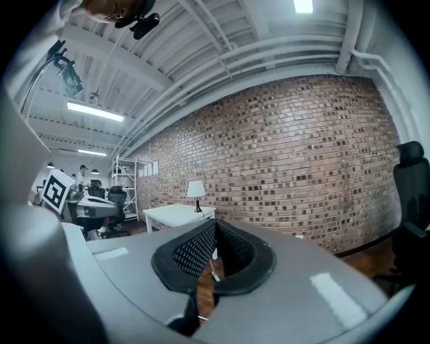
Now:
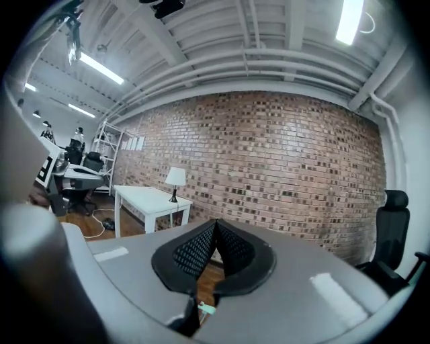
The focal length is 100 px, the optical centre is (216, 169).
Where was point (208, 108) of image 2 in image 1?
[206, 120]
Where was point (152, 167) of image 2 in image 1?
[172, 186]
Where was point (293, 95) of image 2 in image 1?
[279, 81]
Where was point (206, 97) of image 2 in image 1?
[201, 110]
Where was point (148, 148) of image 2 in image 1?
[163, 170]
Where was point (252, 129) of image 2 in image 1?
[251, 127]
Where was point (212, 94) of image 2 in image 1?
[206, 105]
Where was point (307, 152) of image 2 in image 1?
[309, 132]
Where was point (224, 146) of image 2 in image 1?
[230, 150]
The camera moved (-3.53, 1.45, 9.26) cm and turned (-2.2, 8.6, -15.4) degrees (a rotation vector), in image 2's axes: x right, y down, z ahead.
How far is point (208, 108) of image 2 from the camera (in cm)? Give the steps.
Match in image 1: (206, 120)
Lens distortion: too large to triangulate
Depth ≈ 135.7 cm
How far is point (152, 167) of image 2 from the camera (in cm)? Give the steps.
Match in image 1: (172, 186)
Lens distortion: too large to triangulate
Depth ≈ 151.5 cm
